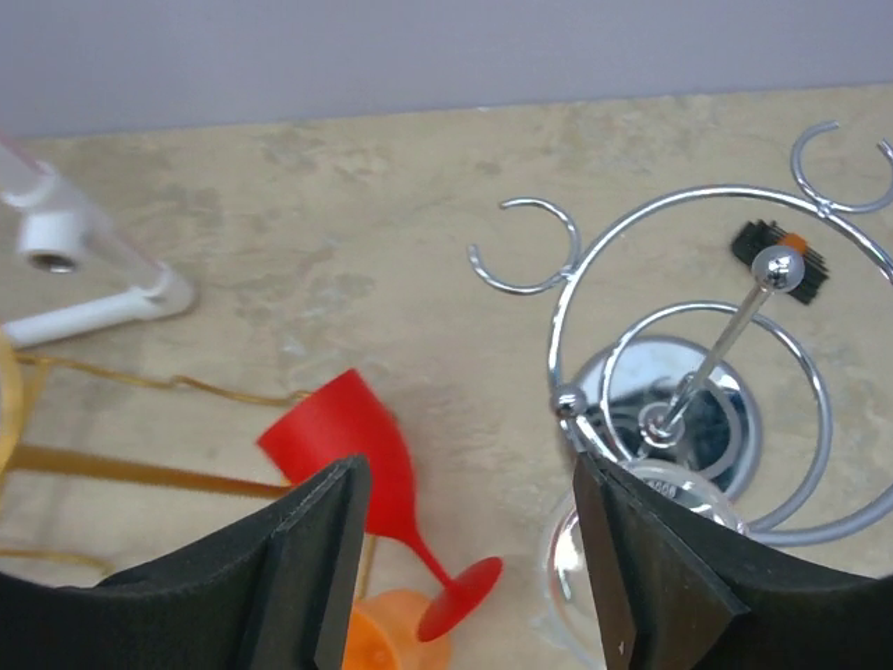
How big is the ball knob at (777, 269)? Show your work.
Physical size ≈ 1.3 cm
Edges: (777, 246), (777, 291)
Apparent size = 291 - 246 = 45 px
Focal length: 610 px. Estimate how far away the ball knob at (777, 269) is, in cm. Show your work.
Depth = focal length · physical size / apparent size = 610 · 1.3 / 45 = 17.6 cm
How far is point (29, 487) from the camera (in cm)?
50.3
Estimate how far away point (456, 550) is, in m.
0.45
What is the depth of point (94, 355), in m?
0.54
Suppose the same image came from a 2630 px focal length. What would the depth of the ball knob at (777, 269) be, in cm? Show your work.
Depth = focal length · physical size / apparent size = 2630 · 1.3 / 45 = 76.0 cm
